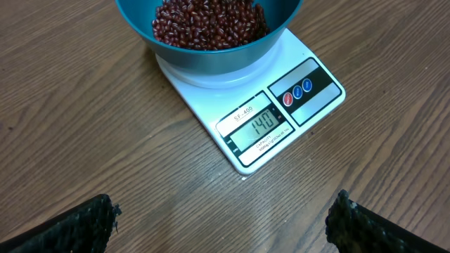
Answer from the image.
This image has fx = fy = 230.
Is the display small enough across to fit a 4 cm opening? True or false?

True

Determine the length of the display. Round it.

5 cm

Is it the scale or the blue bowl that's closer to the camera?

The blue bowl

